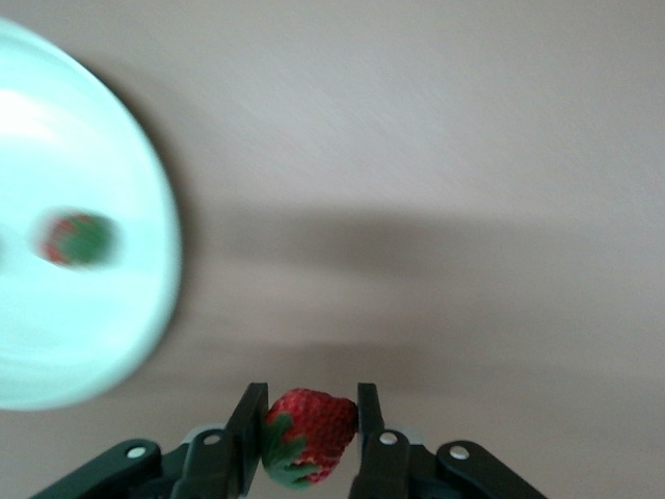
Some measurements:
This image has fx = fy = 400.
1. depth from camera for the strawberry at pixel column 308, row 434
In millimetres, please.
roughly 130 millimetres
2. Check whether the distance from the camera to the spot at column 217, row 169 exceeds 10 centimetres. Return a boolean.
true
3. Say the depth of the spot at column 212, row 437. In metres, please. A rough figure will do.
roughly 0.12 metres
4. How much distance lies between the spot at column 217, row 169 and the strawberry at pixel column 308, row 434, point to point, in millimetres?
roughly 144 millimetres
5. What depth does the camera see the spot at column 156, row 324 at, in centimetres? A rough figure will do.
roughly 21 centimetres
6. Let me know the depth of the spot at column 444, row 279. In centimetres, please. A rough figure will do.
roughly 22 centimetres
